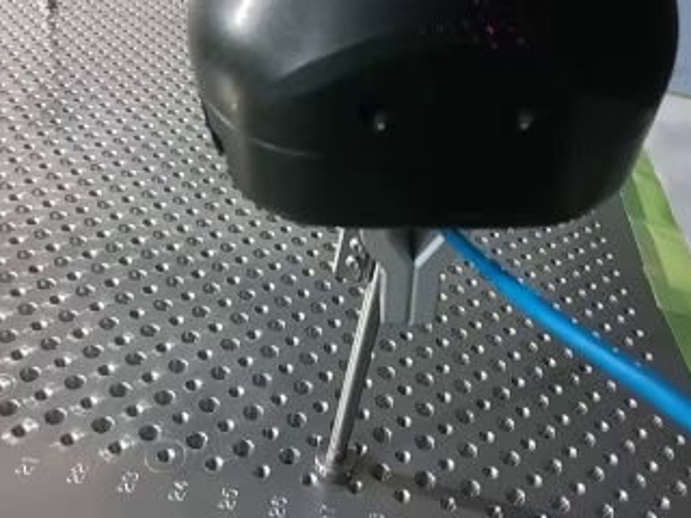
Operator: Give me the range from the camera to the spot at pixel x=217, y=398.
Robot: Roughly 30 cm
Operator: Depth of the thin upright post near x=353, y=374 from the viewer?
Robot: Roughly 24 cm
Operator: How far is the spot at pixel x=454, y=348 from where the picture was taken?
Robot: Roughly 35 cm
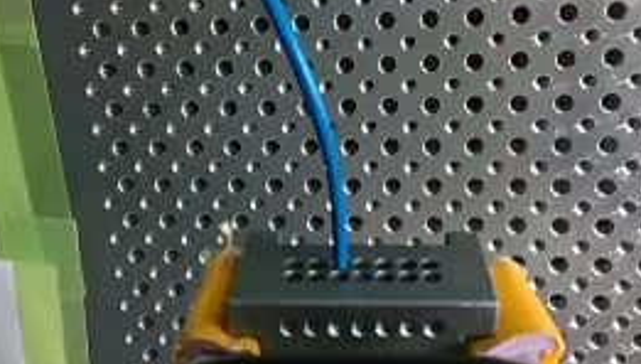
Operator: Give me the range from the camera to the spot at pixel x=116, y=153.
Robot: Roughly 39 cm
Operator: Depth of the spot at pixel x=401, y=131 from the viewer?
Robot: Roughly 35 cm
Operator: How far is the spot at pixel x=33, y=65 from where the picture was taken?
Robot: Roughly 38 cm
